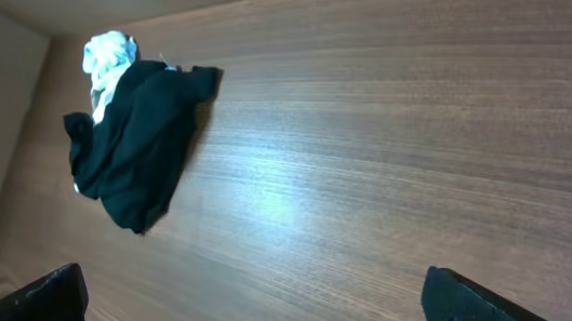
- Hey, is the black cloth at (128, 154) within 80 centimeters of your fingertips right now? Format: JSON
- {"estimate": true}
